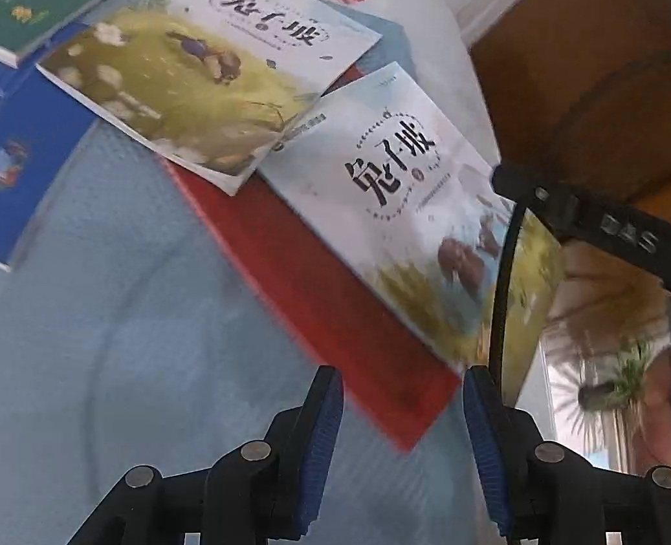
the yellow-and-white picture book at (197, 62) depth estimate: 21 cm
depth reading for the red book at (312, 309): 20 cm
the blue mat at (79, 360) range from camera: 14 cm
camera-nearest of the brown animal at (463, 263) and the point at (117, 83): The point at (117, 83)
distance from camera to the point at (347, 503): 17 cm
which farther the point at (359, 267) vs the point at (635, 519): The point at (359, 267)
